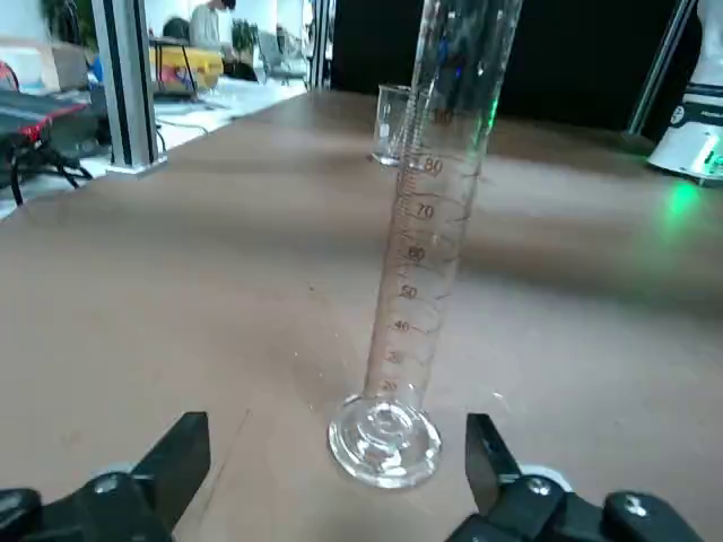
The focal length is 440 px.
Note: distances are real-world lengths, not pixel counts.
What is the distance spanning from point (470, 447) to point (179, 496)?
8.4 cm

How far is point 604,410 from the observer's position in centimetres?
27.0

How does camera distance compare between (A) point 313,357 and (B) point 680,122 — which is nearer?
(A) point 313,357

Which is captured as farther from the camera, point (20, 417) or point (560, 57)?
point (560, 57)

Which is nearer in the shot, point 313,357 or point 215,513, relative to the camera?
point 215,513

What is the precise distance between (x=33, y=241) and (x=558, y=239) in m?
0.539

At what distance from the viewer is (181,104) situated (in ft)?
3.174

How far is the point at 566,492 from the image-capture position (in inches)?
3.74

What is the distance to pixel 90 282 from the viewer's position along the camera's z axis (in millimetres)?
327

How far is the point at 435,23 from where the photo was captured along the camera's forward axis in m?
0.133

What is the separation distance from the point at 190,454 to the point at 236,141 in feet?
2.363

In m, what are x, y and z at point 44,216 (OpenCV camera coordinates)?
(-0.307, -0.059, 0.418)

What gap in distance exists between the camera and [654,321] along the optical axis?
0.377 m

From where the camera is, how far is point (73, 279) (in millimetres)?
329

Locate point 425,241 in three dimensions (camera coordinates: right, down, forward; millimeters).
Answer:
(23, -14, 166)

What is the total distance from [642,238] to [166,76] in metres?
1.157

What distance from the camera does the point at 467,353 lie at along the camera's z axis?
12.02 inches
